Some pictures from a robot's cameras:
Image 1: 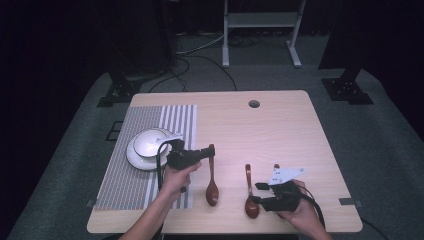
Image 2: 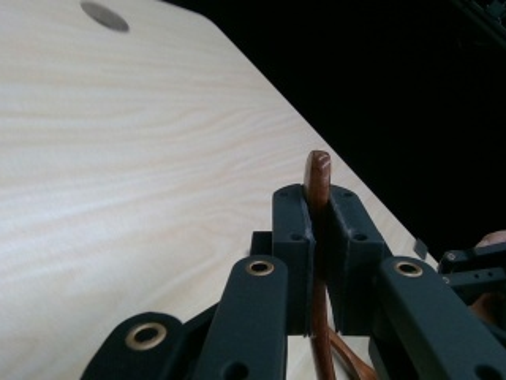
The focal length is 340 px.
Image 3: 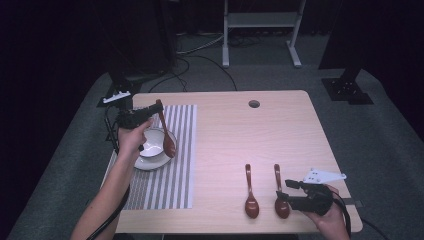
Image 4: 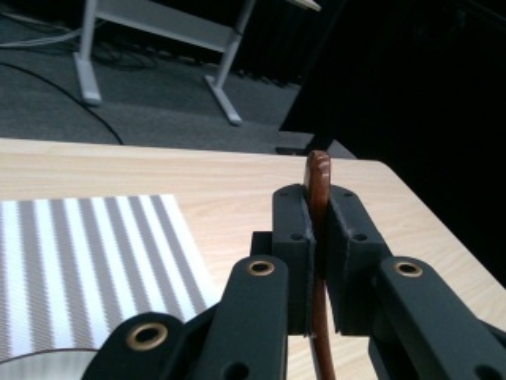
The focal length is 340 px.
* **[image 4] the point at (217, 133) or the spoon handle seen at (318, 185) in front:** spoon handle seen at (318, 185)
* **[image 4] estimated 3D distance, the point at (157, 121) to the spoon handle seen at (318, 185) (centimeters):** 173.0
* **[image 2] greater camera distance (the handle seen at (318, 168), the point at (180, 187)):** point at (180, 187)
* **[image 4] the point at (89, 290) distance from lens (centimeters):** 27.9
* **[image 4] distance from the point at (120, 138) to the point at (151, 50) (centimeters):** 104.2
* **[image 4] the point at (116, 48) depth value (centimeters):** 210.4
